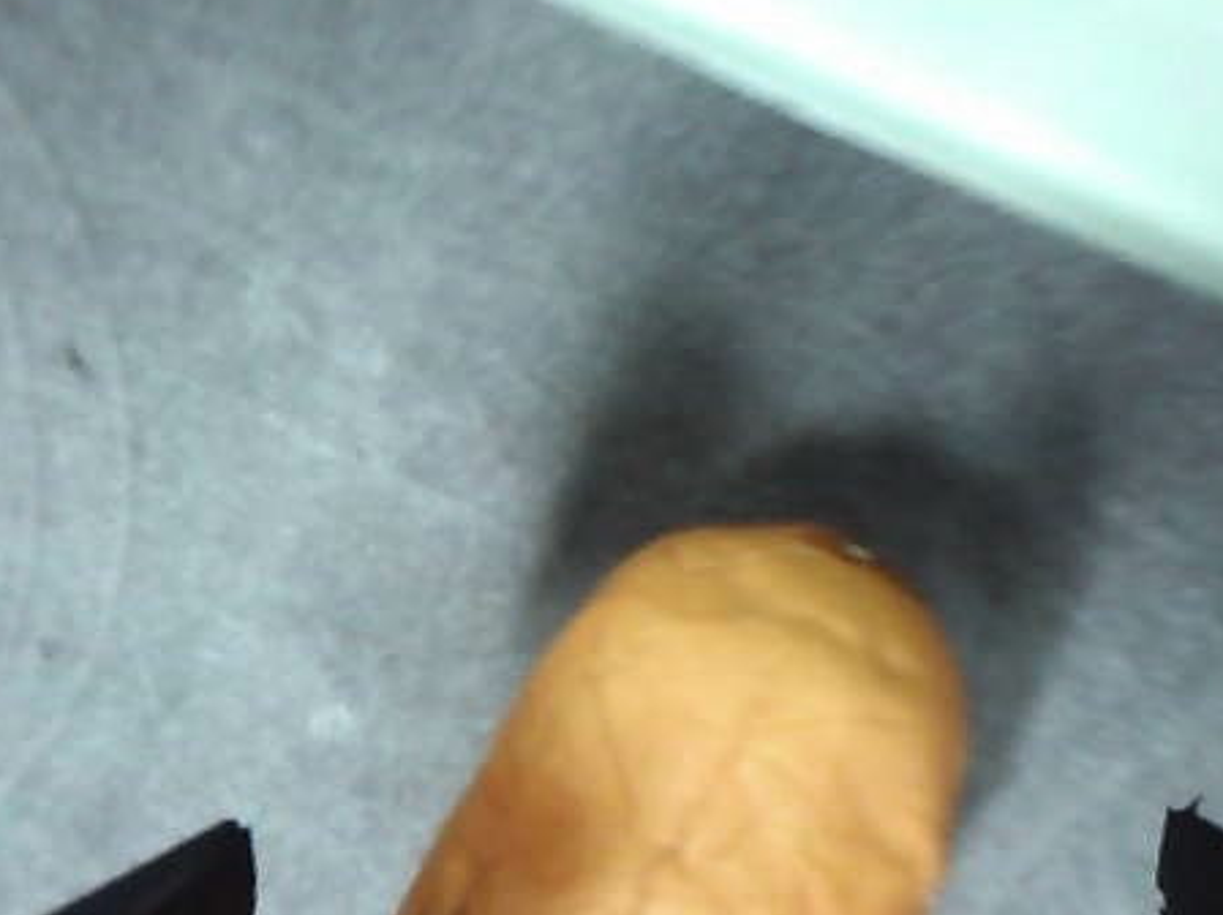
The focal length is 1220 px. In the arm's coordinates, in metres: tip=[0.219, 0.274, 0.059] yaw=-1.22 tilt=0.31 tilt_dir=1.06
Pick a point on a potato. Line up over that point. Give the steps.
Potato: at (668, 880)
Spot straight below the gripper: (715, 857)
Offset right in the picture ≈ -0.002 m
Offset up in the picture ≈ 0.002 m
Picture right, in the arm's axes = (cos(yaw), sin(yaw)) = (cos(-1.22), sin(-1.22)) = (0.344, -0.939)
Picture up, in the arm's axes = (-sin(yaw), cos(yaw)) = (0.939, 0.344)
Move = offset right × picture right + offset up × picture up = -0.002 × (0.344, -0.939) + 0.002 × (0.939, 0.344) = (0.001, 0.003) m
Goal = tip + move = (0.219, 0.274) + (0.001, 0.003) = (0.220, 0.277) m
Distance to move = √(0.001² + 0.003²) = 0.003 m
Lined up to begin with (within 0.02 m)? 0.003 < 0.02, so yes
